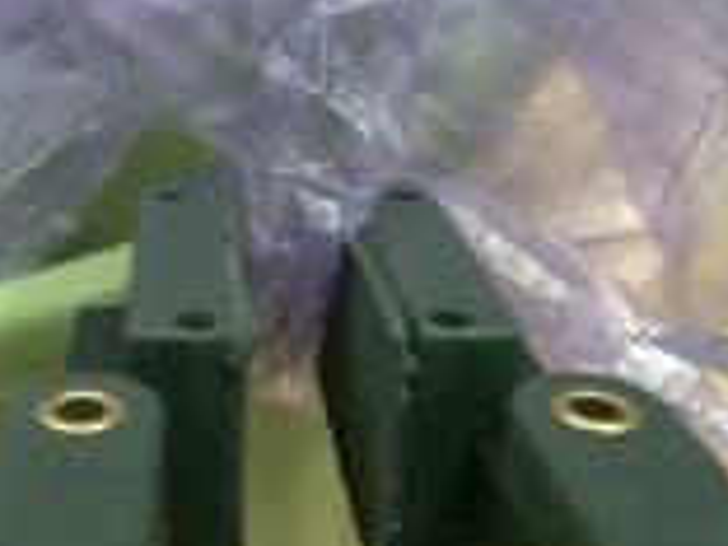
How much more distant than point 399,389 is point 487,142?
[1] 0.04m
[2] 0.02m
1

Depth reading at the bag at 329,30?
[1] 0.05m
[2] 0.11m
2

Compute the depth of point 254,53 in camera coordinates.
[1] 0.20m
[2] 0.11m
2

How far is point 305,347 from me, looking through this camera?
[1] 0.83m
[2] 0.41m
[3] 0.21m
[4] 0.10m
4

